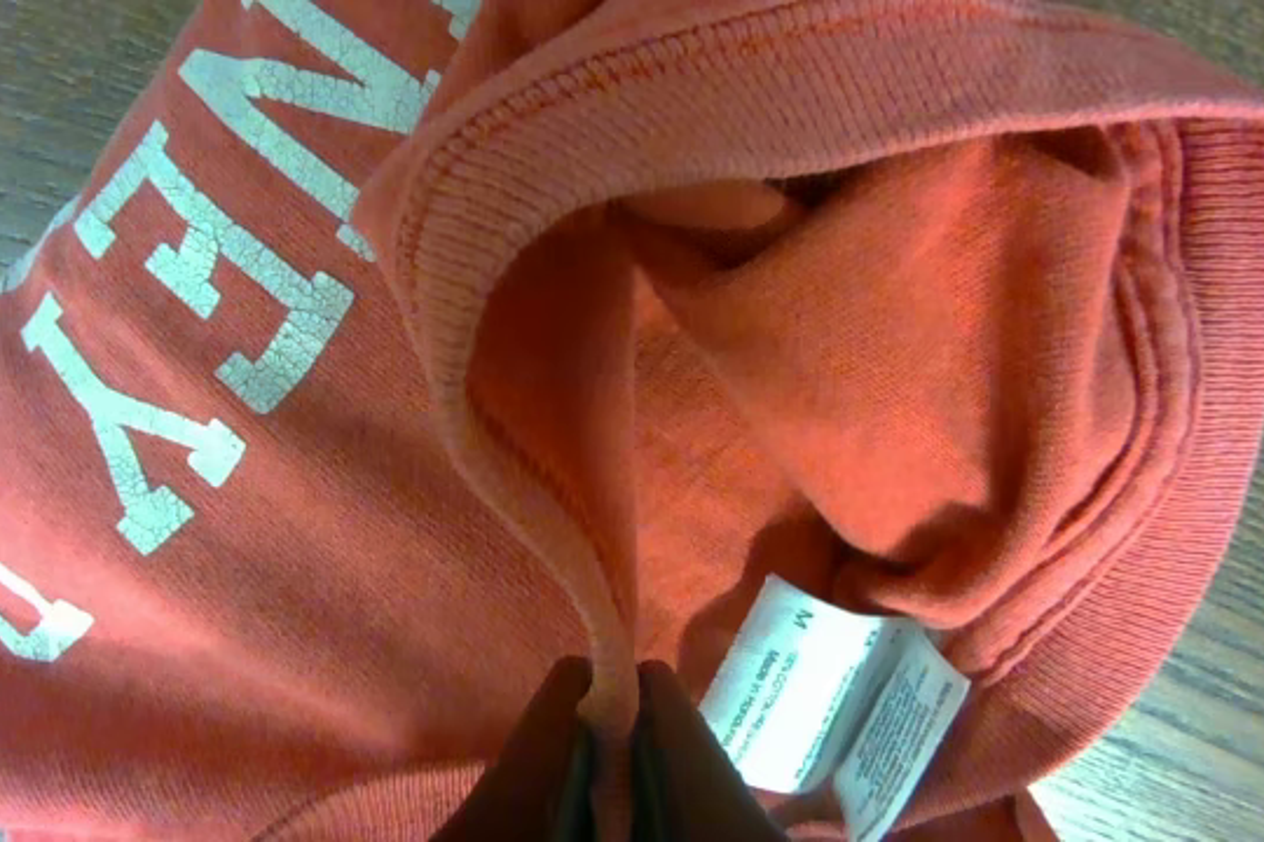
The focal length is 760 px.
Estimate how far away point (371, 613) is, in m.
0.11
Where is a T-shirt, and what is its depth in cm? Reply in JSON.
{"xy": [701, 202], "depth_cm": 10.8}
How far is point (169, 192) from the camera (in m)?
0.11
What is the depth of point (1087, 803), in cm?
16.5
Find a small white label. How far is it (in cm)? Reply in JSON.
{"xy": [836, 674], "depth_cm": 13.3}
